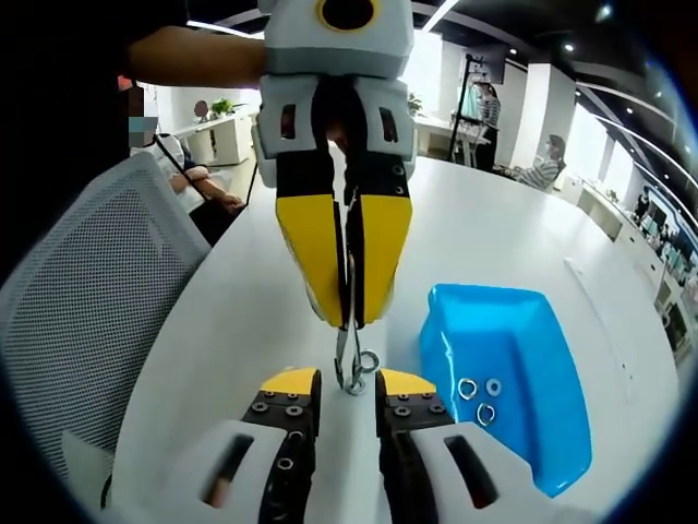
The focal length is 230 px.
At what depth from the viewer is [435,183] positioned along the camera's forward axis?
0.459 m

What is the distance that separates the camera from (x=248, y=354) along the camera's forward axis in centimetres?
16.1

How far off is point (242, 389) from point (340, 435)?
0.077 metres

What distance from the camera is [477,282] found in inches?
9.34

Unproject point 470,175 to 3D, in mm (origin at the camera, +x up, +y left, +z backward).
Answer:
(263, -345, -559)

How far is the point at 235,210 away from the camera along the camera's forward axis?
28.34 inches

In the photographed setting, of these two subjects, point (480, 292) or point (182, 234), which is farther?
point (182, 234)

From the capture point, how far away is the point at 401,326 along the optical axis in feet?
0.627

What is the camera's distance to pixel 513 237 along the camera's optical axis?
0.324 m

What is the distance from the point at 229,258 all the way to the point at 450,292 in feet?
0.763

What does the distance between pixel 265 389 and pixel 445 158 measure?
2.882m

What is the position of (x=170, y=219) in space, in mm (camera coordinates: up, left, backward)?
(55, 210, -205)

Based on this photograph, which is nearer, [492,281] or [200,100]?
[492,281]

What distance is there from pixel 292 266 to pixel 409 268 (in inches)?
4.99

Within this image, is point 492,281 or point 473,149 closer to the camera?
point 492,281

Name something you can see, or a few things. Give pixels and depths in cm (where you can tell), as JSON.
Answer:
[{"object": "table", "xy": [244, 317], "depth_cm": 18.7}, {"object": "blue container", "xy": [531, 328], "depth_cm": 15.8}, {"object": "tweezers", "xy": [345, 347]}]

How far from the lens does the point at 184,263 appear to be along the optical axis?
0.226 meters

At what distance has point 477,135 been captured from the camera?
62.87 inches
